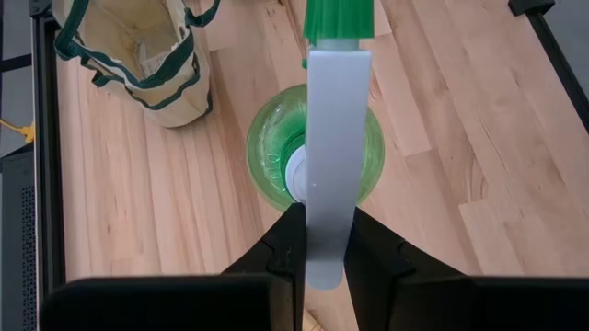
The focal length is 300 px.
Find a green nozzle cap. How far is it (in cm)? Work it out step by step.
Pixel: (340, 18)
Edge pixels: (306, 22), (373, 22)
Size in the image = 373 - 306 = 67 px
True size ≈ 1.5 cm
Distance = focal length × true size / size in the image = 300 × 1.5 / 67 = 6.7 cm
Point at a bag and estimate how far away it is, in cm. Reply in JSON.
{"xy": [130, 36], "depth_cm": 44.0}
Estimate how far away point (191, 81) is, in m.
0.339
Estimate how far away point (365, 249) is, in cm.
7.3
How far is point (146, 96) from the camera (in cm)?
31.8
